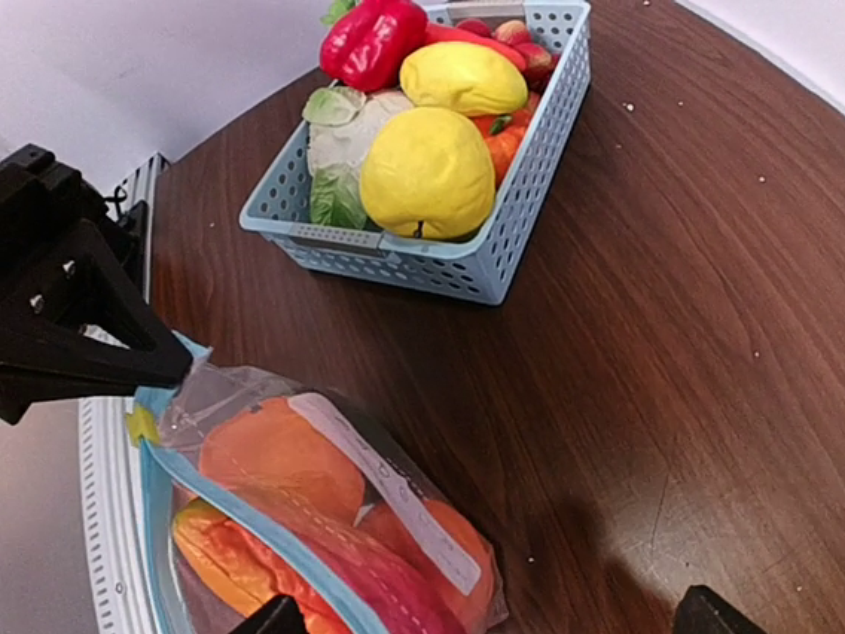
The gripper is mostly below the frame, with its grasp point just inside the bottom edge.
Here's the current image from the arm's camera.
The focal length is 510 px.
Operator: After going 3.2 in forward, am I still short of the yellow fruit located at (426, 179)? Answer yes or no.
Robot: Yes
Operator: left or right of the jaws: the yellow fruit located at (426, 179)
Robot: Left.
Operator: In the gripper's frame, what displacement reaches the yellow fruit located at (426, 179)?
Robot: 1.2 in to the left, then 2.8 in up, then 7.6 in forward.
